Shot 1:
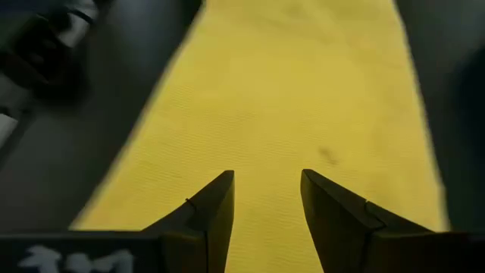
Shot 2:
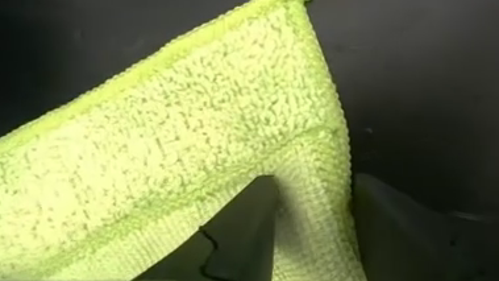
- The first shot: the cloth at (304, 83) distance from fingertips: 12 cm
